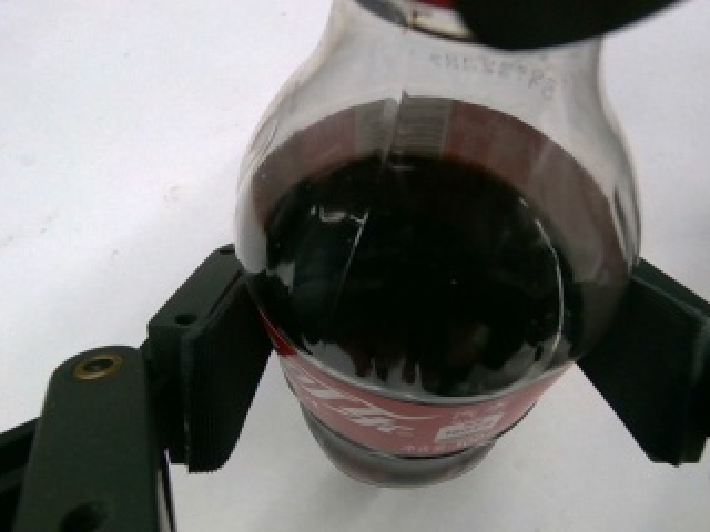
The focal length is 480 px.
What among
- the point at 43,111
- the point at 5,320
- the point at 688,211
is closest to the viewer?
the point at 5,320

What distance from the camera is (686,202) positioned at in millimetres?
250

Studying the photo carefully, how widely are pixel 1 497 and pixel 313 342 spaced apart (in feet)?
0.15

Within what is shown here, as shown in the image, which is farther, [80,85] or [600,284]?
[80,85]

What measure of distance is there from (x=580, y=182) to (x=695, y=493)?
6.84 inches

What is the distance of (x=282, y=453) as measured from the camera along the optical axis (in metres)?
0.19

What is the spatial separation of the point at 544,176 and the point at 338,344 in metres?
0.04

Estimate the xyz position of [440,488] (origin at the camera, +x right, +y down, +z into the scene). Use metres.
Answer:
(0.032, 0.084, 0.179)

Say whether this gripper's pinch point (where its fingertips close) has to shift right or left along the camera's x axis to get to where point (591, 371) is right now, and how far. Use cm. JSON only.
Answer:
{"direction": "right", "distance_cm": 3.6}

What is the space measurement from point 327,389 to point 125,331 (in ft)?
0.52

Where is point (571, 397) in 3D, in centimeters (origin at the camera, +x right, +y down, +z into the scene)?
(9.1, 5.5, 19.6)

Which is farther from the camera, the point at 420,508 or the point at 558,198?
the point at 420,508

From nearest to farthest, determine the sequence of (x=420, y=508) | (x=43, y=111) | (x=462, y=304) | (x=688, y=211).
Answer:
(x=462, y=304)
(x=420, y=508)
(x=688, y=211)
(x=43, y=111)

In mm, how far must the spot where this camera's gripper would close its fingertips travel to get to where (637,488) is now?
138

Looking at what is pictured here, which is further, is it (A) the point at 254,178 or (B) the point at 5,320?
(B) the point at 5,320

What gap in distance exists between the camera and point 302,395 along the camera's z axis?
9.8cm

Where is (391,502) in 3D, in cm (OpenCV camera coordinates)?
(1.4, 8.8, 17.7)

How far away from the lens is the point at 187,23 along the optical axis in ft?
1.05

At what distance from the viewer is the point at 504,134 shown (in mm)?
67

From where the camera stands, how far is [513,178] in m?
0.07

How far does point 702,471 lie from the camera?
180 mm

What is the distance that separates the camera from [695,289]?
22.2 centimetres

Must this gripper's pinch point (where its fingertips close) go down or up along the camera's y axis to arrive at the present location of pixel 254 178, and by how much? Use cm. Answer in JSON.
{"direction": "up", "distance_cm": 2.2}

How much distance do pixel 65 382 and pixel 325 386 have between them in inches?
1.51

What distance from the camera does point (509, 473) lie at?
18.1 centimetres

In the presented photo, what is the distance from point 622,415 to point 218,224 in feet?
0.65

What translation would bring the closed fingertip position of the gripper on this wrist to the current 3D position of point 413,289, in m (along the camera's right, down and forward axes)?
(-0.008, -0.003, -0.042)
